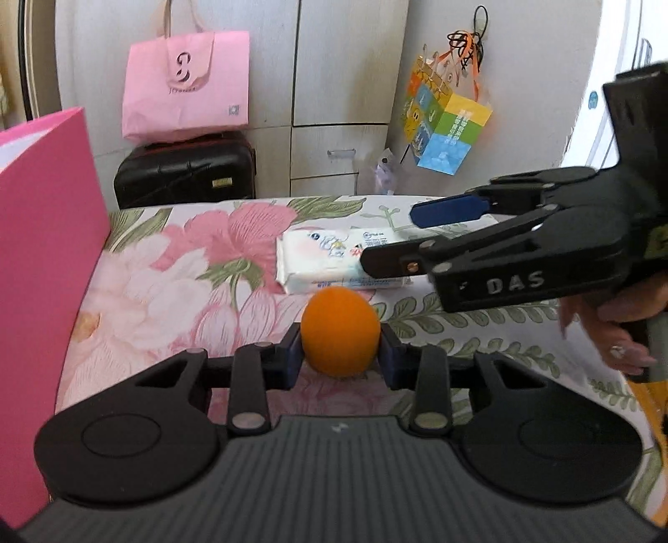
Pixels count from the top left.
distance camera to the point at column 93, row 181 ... 0.18 metres
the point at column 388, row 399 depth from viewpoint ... 0.15 metres
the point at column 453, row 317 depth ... 0.19 metres
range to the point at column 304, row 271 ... 0.19 metres
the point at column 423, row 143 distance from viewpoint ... 0.64 metres
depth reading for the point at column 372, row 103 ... 0.93 metres
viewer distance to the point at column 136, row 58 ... 0.52 metres
